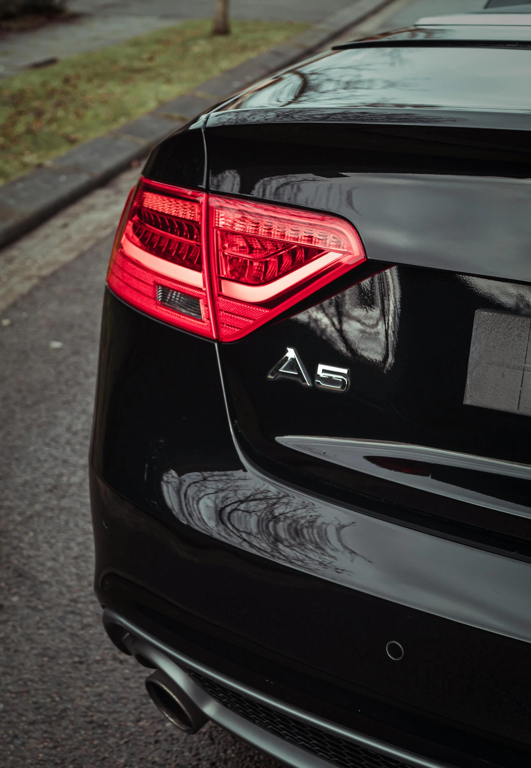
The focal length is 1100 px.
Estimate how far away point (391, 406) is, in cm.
155.0
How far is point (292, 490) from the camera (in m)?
1.617
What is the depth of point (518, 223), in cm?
141.1
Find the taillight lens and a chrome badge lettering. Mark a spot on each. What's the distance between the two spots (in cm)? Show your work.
Taillight lens: pixel (223, 264), depth ≈ 163.0 cm
Chrome badge lettering: pixel (302, 376), depth ≈ 159.8 cm
Gap in the image plane ≈ 20.2 cm
Depth gap = 163.0 − 159.8 = 3.2 cm
Straight-line distance = √(gap in the image plane² + depth gap²) = √(20.2² + 3.2²) = 20.5 cm
